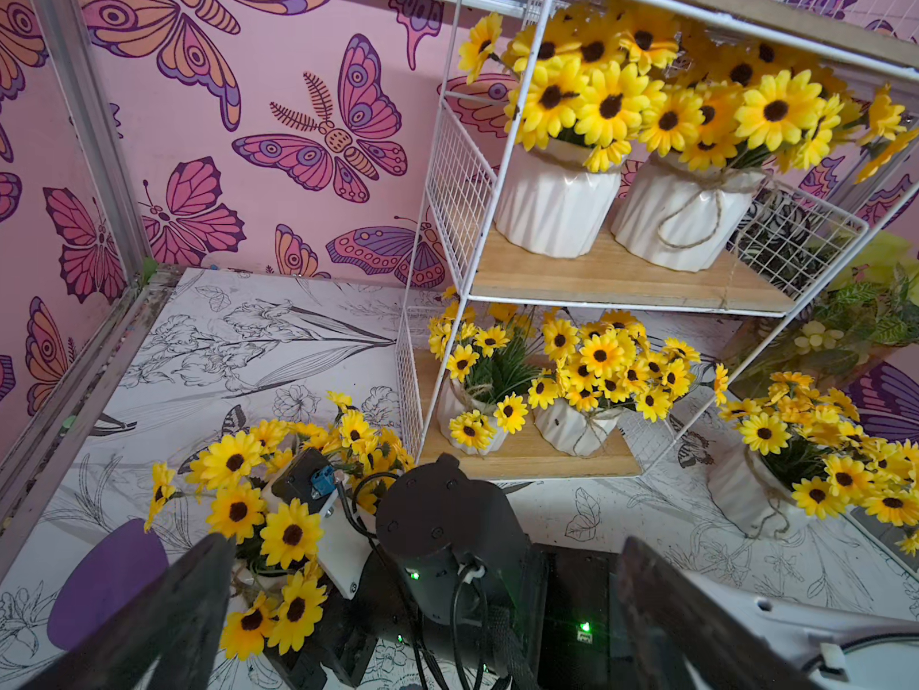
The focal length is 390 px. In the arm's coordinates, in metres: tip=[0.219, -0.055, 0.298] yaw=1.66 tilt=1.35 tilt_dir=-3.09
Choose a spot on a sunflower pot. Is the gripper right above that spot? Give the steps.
Sunflower pot: pixel (555, 199)
Spot straight below the gripper: below the image
Gap right in the image ≈ 0.100 m
Gap up in the image ≈ 0.247 m
Image right, in the arm's axes = (cos(yaw), sin(yaw)) = (cos(1.66), sin(1.66)) = (-0.089, 0.996)
Image up, in the arm's axes = (-sin(yaw), cos(yaw)) = (-0.996, -0.089)
Move = gap right × image right + gap up × image up = 0.100 × (-0.089, 0.996) + 0.247 × (-0.996, -0.089) = (-0.255, 0.078) m
Goal = tip + move = (0.219, -0.055) + (-0.255, 0.078) = (-0.036, 0.023) m
Distance to move = √((-0.255)² + 0.078²) = 0.267 m
Lined up (within 0.02 m)? 0.267 ≥ 0.02, so no
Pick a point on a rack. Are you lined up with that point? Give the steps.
Rack: pixel (728, 288)
Spot straight below the gripper: below the image
Gap right in the image ≈ 0.271 m
Gap up in the image ≈ 0.239 m
Image right, in the arm's axes = (cos(yaw), sin(yaw)) = (cos(1.66), sin(1.66)) = (-0.089, 0.996)
Image up, in the arm's axes = (-sin(yaw), cos(yaw)) = (-0.996, -0.089)
Move = gap right × image right + gap up × image up = 0.271 × (-0.089, 0.996) + 0.239 × (-0.996, -0.089) = (-0.262, 0.249) m
Goal = tip + move = (0.219, -0.055) + (-0.262, 0.249) = (-0.043, 0.194) m
Distance to move = √((-0.262)² + 0.249²) = 0.361 m
Lined up (within 0.02 m)? 0.361 ≥ 0.02, so no
